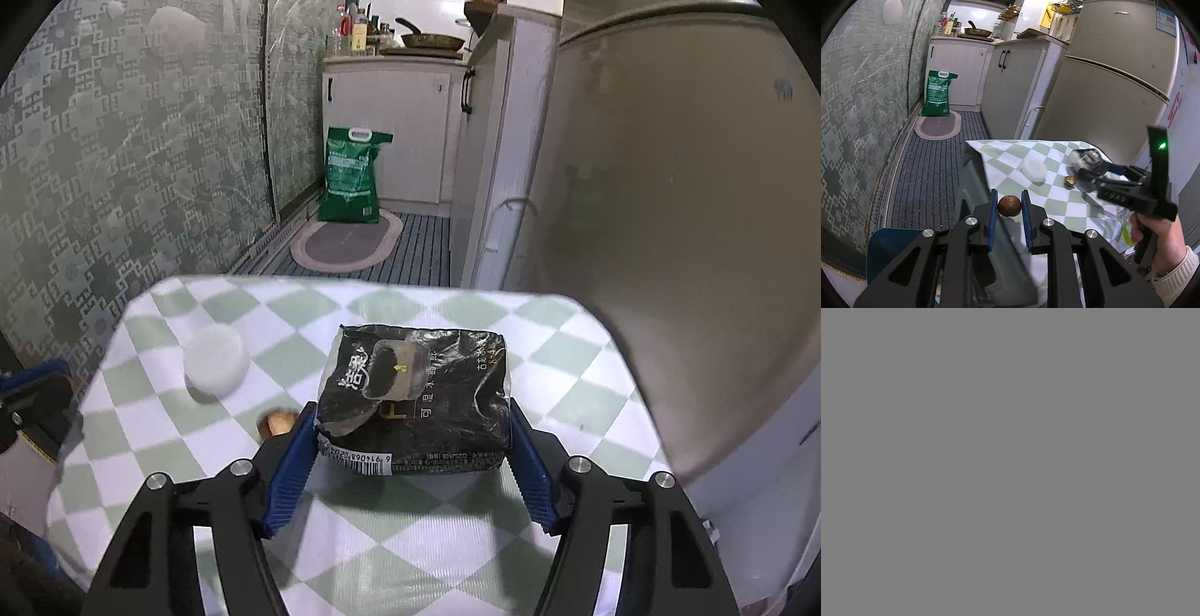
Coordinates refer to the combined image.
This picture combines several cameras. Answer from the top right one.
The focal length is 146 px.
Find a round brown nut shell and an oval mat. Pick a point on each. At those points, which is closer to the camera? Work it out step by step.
Round brown nut shell: pixel (1009, 205), depth ≈ 10.7 cm
Oval mat: pixel (938, 127), depth ≈ 103.2 cm
Compare the depths: 10.7 < 103.2
Closer: round brown nut shell
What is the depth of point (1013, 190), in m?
0.165
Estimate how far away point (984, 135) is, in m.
1.112
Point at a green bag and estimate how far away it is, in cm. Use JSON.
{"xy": [937, 96], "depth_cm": 106.8}
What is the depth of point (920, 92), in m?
1.087
